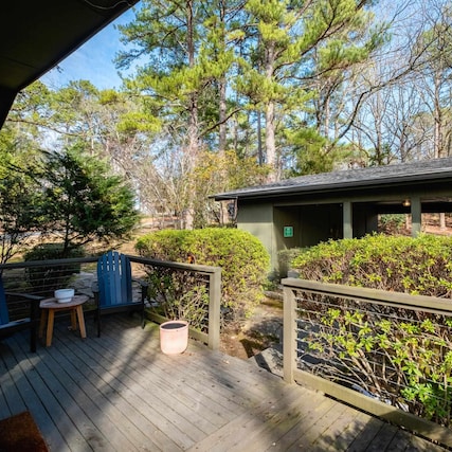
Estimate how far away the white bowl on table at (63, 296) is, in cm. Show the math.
Endpoints: (53, 295), (74, 295)
Real span: about 23.8 cm
Span in pixels = 74 - 53 = 21 px
Focal length: about 300 px
Distance from the camera = focal length * real span / span in pixels = 300 * 23.8 / 21 = 340.0 cm
